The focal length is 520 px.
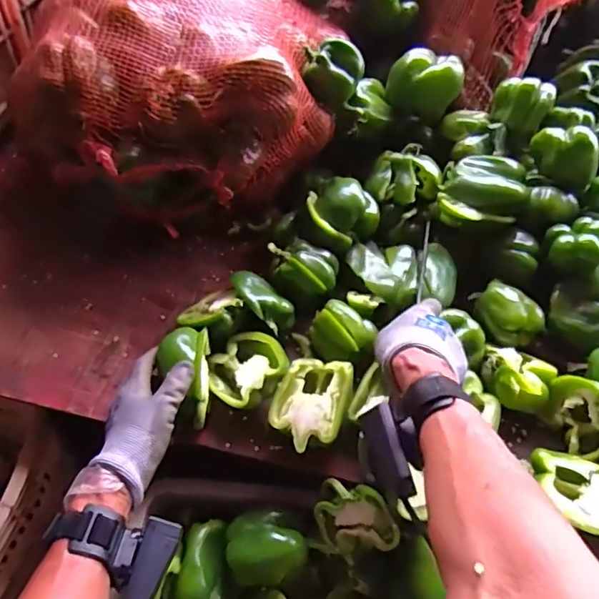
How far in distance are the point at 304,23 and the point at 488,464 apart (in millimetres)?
595

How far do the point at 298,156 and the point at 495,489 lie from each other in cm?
46.6

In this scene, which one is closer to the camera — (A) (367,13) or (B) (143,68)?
(B) (143,68)

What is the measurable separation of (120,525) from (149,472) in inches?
2.01

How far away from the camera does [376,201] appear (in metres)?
0.65

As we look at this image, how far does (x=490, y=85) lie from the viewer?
2.336ft

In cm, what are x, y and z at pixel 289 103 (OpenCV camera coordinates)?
(-1.1, -21.5, 56.6)

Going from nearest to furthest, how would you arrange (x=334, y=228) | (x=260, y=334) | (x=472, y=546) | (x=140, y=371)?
(x=472, y=546) < (x=140, y=371) < (x=260, y=334) < (x=334, y=228)

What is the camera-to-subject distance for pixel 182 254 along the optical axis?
67.0cm

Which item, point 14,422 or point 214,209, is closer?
point 214,209

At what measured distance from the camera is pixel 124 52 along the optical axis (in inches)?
21.87

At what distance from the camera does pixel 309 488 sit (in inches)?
21.77

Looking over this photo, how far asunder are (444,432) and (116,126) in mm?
455

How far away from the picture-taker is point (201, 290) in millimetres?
663

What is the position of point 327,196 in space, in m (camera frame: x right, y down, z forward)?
(0.033, -0.124, 0.622)

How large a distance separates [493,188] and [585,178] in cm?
11.8

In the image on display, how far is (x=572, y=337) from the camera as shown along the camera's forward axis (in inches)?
23.64

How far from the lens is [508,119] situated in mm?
668

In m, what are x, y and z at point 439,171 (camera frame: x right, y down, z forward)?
(0.176, -0.160, 0.650)

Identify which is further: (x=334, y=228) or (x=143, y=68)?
(x=334, y=228)

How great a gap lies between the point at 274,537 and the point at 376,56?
0.67 meters

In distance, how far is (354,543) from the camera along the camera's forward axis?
50.8cm

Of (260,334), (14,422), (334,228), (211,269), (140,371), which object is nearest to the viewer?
(140,371)
